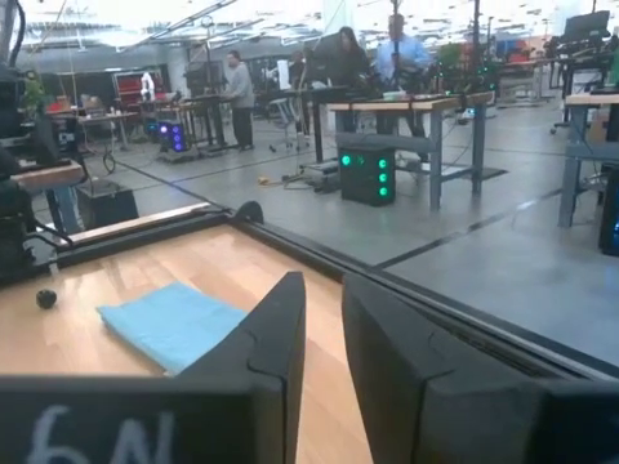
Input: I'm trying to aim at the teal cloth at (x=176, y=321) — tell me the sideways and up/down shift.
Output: Left by 13.0 centimetres, down by 20.5 centimetres.
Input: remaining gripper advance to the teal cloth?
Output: 30.6 centimetres.
